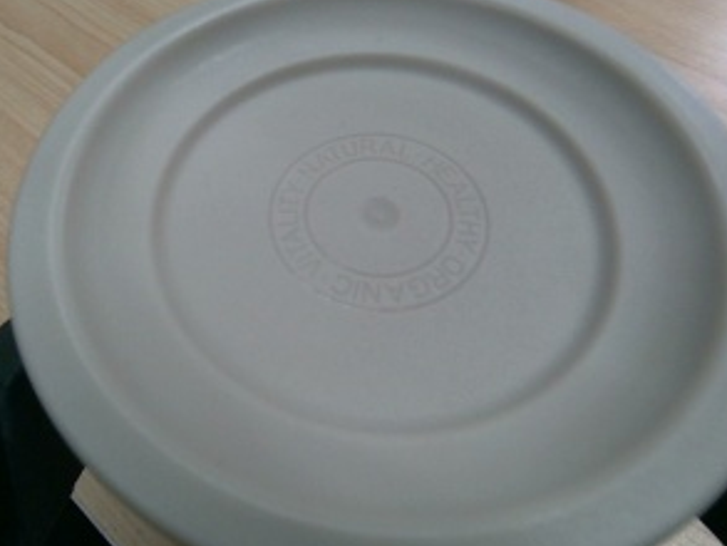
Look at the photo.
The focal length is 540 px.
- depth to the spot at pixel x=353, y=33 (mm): 90
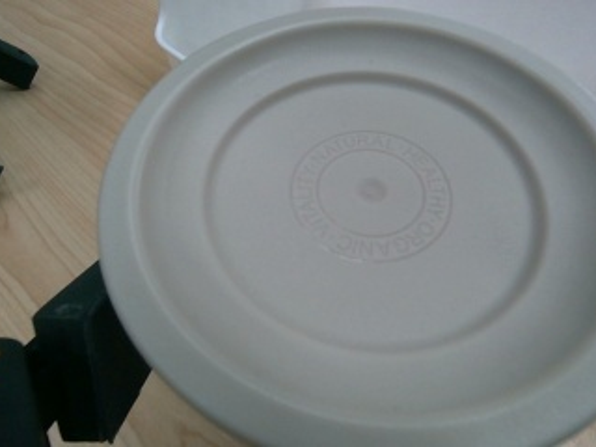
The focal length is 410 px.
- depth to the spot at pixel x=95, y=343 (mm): 68
